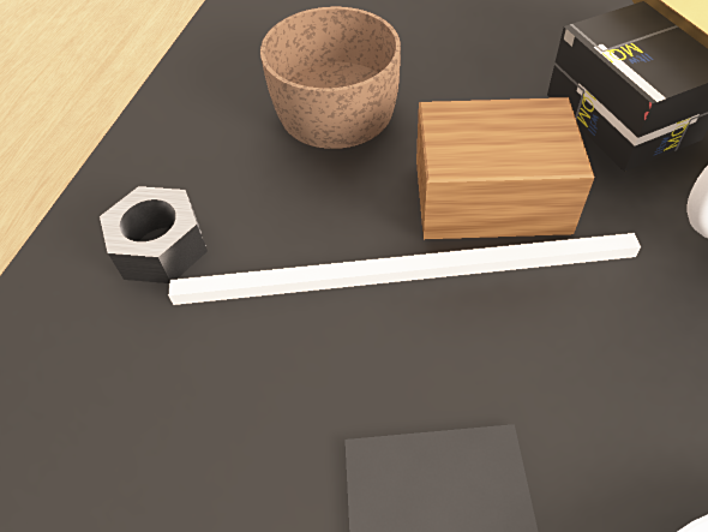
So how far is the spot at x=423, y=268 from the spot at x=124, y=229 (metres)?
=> 0.13 m
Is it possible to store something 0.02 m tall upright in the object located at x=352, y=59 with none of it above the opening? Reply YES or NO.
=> YES
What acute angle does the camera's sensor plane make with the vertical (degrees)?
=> 54°
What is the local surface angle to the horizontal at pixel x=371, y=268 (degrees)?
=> 2°
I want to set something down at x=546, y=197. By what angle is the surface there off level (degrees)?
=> 90°
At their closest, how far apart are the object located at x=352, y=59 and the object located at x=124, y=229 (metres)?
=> 0.07 m
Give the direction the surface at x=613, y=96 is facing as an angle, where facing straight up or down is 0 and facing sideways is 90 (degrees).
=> 90°
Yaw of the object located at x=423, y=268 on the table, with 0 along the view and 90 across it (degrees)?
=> 89°
